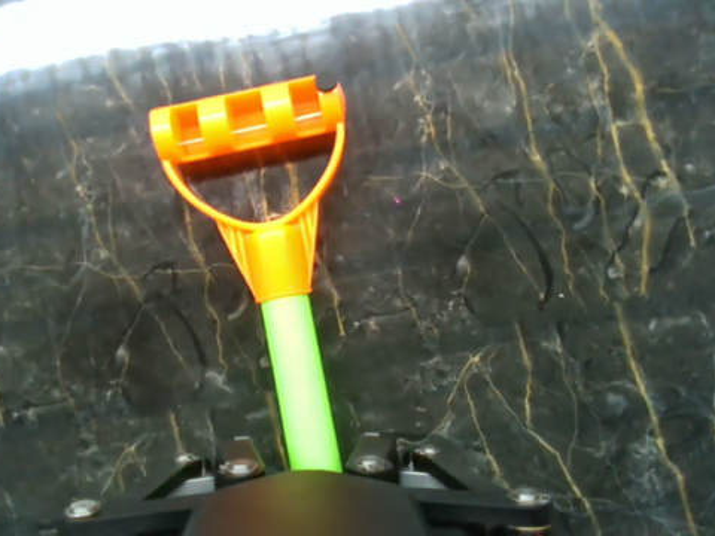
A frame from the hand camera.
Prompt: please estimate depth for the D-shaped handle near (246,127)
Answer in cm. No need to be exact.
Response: 27 centimetres

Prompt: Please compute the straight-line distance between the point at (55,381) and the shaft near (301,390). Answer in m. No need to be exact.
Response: 0.12 metres

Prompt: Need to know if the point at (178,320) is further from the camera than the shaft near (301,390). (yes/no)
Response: yes

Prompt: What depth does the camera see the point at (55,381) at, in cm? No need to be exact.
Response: 27 centimetres

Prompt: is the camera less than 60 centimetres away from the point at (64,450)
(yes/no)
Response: yes

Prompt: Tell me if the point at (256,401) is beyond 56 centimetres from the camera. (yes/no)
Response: no

